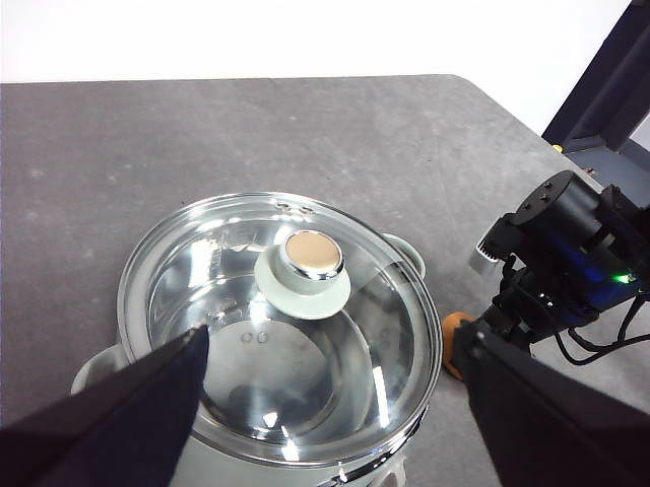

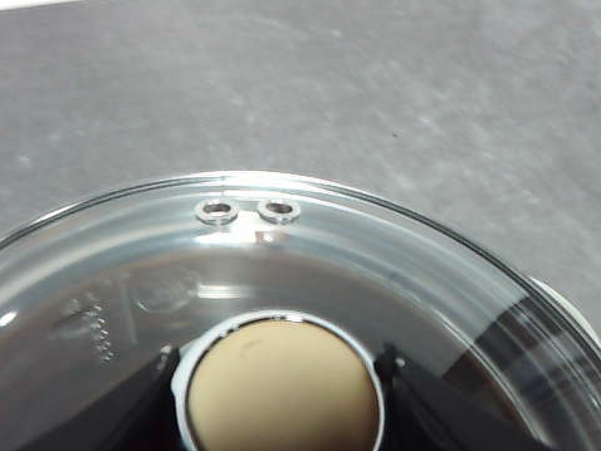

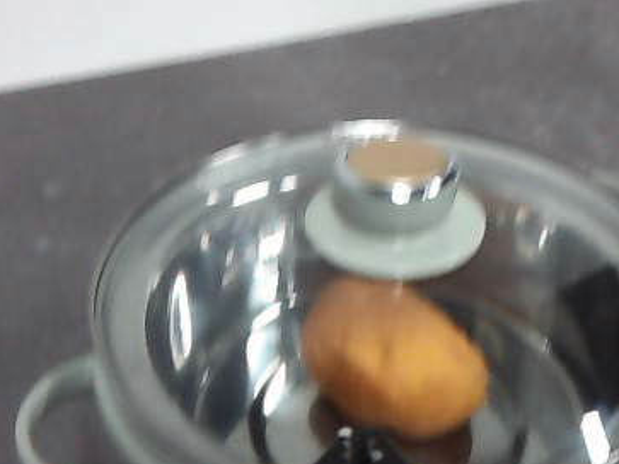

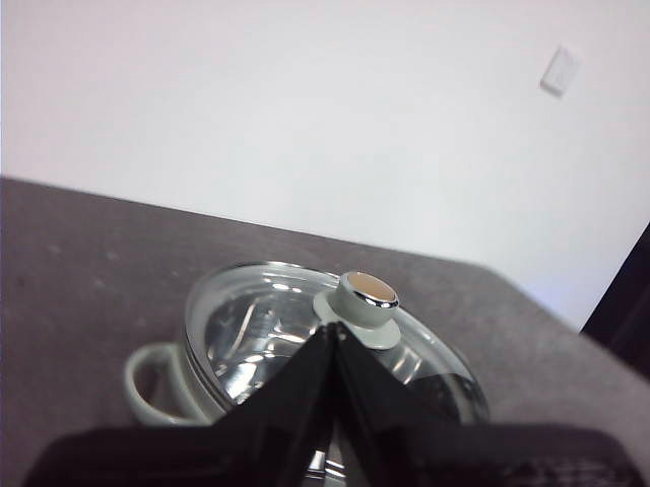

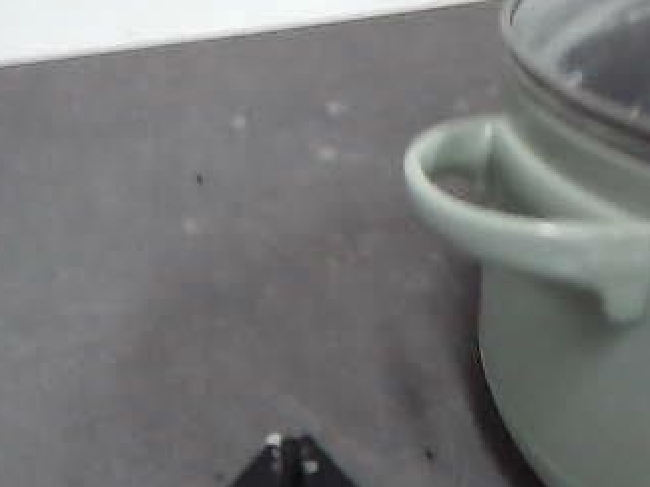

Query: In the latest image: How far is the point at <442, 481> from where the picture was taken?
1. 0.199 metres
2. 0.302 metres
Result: 2
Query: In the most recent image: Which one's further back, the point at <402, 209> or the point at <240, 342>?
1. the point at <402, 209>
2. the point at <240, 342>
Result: 1
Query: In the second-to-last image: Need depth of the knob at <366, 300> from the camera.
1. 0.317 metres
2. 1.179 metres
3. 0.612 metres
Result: 1
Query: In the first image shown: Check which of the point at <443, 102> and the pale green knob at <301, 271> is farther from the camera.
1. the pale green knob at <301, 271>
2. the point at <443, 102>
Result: 2
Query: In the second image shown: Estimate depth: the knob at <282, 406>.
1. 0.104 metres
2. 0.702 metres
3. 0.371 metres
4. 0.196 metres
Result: 1
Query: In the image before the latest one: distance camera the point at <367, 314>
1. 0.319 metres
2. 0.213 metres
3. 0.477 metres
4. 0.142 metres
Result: 1
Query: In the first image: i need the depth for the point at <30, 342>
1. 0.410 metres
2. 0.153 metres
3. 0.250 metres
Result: 1
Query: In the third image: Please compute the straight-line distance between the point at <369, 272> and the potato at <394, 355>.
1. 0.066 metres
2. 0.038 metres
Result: 1
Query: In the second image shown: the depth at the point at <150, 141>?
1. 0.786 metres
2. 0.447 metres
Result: 2
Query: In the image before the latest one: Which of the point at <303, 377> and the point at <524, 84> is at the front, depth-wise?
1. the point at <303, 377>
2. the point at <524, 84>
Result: 1
